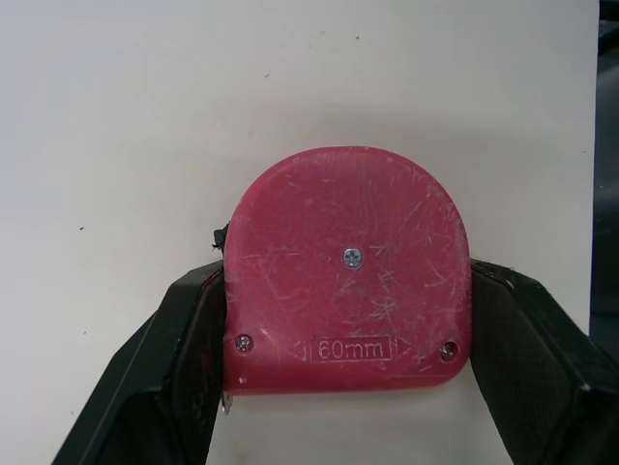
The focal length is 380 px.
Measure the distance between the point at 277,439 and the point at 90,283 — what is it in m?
0.063

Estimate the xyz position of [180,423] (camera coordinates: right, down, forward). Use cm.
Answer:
(-2.1, 3.1, 6.1)

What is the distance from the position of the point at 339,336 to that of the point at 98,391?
1.78 inches

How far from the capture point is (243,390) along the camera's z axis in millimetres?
81

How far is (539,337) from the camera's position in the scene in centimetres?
6.4

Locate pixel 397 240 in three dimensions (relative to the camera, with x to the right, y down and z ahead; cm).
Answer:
(1.9, 0.2, 8.4)

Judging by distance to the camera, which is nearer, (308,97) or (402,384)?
(402,384)

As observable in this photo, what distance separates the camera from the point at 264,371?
80 millimetres

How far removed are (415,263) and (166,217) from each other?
0.065 metres

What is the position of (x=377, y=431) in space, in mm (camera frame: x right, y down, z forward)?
(16, 47, 89)

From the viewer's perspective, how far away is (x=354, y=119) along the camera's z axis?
0.108 m

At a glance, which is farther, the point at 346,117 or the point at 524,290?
the point at 346,117

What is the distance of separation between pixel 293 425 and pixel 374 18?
4.62 inches

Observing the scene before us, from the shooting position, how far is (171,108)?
110mm

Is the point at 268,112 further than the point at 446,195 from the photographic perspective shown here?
Yes

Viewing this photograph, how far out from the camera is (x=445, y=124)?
4.26 inches

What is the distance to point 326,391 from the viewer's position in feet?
0.269

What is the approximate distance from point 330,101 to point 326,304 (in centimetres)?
6.0

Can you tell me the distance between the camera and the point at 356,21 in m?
0.116

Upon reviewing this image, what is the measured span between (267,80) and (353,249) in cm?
6.0

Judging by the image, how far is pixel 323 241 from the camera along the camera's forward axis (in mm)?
84
